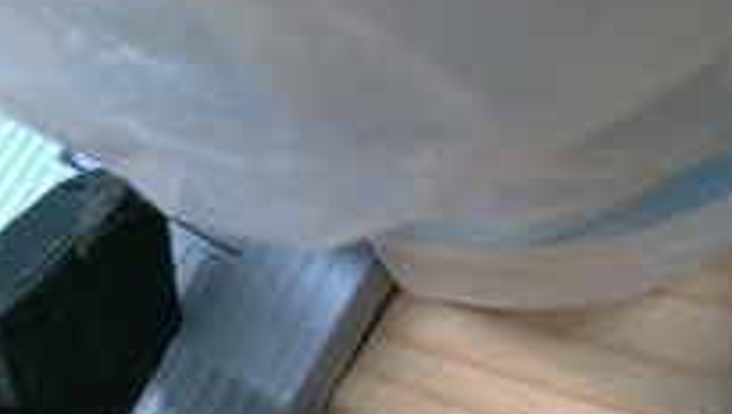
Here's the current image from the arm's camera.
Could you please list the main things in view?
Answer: Translucent plastic item, dark block-like object, grey grooved surface, wooden surface
Of pixel (x=305, y=347) and pixel (x=69, y=244), which has the smaller depth?
Answer: Pixel (x=69, y=244)
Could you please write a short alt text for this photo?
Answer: A blurry close-up of a translucent plastic item above a grooved grey surface and light wood.
Where along the depth axis is the point at (x=208, y=355), counting from the camera in mm?
Answer: Approx. 91 mm
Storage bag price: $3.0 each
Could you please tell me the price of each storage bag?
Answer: $3.0 each
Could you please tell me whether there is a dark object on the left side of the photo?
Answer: Yes, there is a dark object on the left side.
